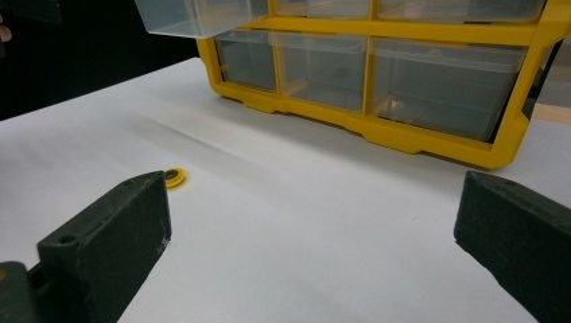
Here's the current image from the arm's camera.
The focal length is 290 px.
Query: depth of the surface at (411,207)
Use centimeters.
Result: 22.8 cm.
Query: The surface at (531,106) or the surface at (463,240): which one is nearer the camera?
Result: The surface at (463,240).
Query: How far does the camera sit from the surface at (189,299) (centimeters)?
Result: 18.4 cm.
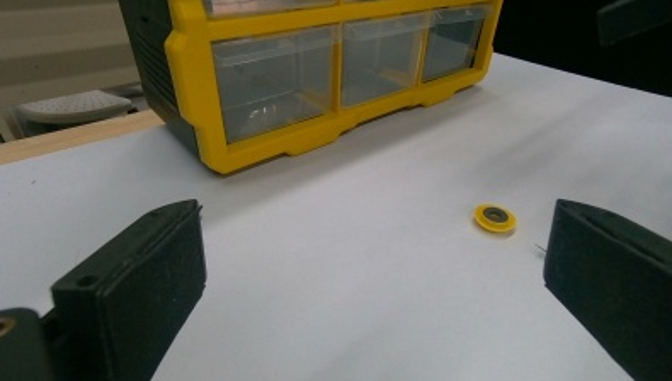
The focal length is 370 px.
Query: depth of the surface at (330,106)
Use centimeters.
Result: 35.5 cm.
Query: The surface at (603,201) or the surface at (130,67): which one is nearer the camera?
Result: The surface at (603,201).
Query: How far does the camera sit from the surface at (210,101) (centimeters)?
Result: 25.9 cm.
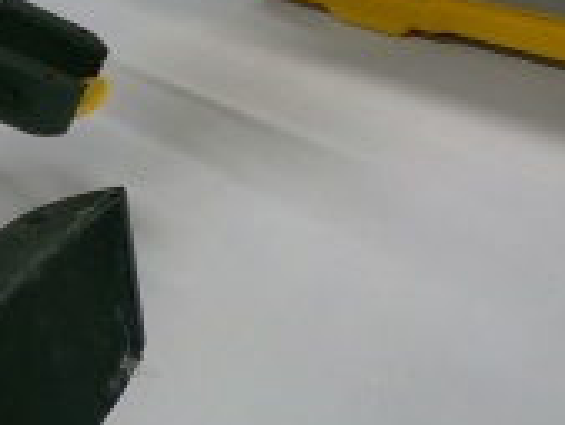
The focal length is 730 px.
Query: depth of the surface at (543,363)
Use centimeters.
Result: 19.7 cm.
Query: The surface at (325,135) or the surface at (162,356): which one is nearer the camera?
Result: The surface at (162,356).
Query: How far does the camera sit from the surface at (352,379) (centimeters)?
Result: 21.1 cm.
